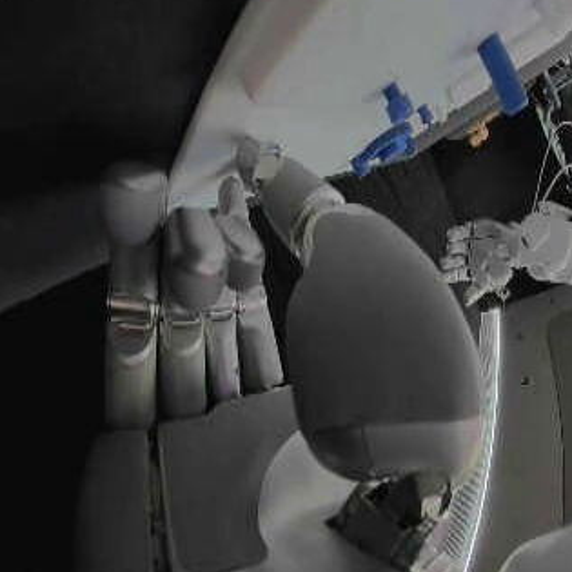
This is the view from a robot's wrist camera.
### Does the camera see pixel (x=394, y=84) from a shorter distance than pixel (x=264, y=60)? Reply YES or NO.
NO

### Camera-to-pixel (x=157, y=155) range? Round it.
4 inches

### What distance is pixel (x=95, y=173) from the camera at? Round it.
3 inches

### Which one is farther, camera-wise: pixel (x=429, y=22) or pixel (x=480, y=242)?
Pixel (x=480, y=242)

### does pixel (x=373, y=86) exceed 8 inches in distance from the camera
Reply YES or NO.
NO

